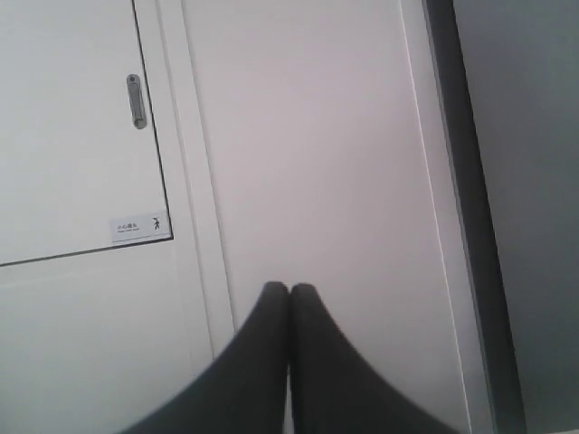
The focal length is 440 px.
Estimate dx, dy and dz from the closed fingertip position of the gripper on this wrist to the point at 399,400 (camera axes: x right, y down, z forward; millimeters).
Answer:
(17, -2, -53)

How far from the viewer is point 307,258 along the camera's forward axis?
1.186 meters

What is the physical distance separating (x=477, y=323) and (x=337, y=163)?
53.9 centimetres

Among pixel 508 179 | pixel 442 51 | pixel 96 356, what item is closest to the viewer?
pixel 508 179

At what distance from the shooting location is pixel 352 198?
118.5 cm

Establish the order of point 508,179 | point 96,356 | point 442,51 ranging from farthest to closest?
point 96,356
point 442,51
point 508,179

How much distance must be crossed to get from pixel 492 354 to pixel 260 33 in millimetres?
1021

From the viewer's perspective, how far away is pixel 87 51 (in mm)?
1260

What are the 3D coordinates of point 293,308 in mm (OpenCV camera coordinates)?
(1, 26, 105)

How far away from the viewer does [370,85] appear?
3.918 ft

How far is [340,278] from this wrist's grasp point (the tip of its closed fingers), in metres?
1.082

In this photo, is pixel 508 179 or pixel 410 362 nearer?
pixel 508 179

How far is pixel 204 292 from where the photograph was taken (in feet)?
3.951

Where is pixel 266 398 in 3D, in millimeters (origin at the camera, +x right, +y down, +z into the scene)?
(-3, 30, 68)

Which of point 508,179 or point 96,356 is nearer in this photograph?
point 508,179

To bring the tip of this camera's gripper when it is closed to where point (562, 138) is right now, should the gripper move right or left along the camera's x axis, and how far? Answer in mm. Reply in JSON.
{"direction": "right", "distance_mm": 546}

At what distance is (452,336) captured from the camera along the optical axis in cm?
115.8

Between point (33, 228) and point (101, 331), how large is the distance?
13.52 inches

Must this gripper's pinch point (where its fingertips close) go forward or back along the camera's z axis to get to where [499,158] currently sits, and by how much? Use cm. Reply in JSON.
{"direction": "forward", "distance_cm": 90.8}

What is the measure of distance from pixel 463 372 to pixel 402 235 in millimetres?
381

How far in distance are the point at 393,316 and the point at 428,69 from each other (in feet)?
2.153

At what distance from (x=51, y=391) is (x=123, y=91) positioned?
844 millimetres

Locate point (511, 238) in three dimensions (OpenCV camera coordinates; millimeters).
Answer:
(520, 91, 1048)

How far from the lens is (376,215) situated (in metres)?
1.179

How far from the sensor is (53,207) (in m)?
1.248

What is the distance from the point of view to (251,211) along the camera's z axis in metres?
1.202

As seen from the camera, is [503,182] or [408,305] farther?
[408,305]
